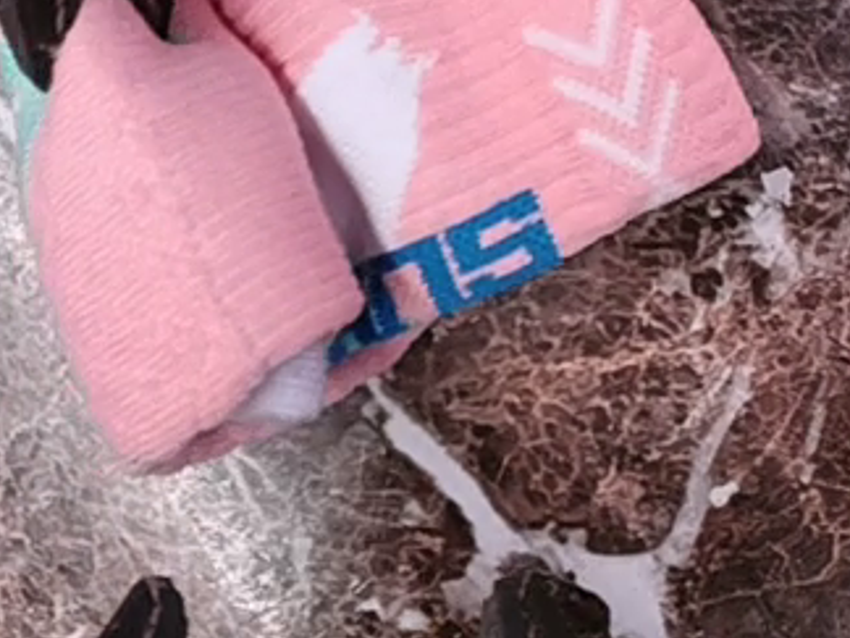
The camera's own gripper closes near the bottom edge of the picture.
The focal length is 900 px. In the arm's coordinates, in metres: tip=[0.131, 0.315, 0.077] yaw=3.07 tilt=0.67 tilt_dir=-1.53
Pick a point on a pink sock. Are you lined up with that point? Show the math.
Pink sock: pixel (502, 77)
Going straight down, the gripper lands at: (377, 488)
Gap right in the image: about 0.020 m
Gap up in the image: about 0.064 m
Image right, in the arm's axes = (cos(yaw), sin(yaw)) = (cos(3.07), sin(3.07)) = (-0.997, 0.072)
Image up, in the arm's axes = (-sin(yaw), cos(yaw)) = (-0.072, -0.997)
Move = gap right * image right + gap up * image up = 0.020 * (-0.997, 0.072) + 0.064 * (-0.072, -0.997) = (-0.025, -0.062) m
Target = tip + move = (0.131, 0.315) + (-0.025, -0.062) = (0.106, 0.253) m
Distance to move = sqrt((-0.025)^2 + (-0.062)^2) = 0.067 m
Lined up (within 0.02 m)? 0.067 >= 0.02, so no
